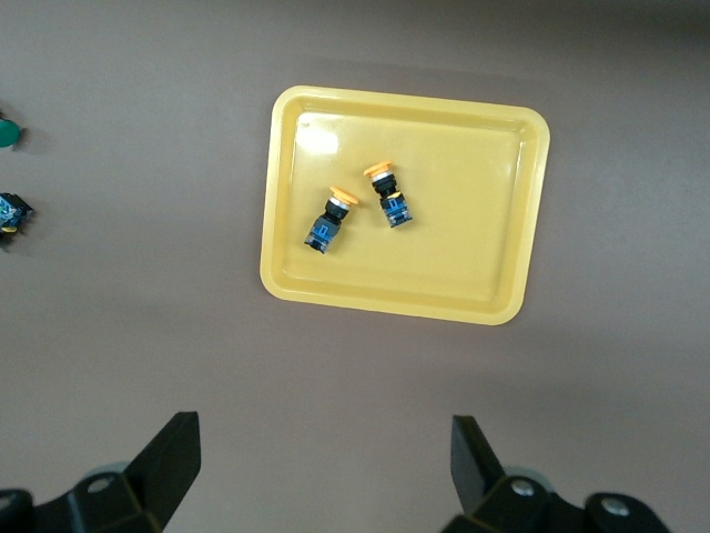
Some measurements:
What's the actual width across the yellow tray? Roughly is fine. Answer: approximately 0.34m
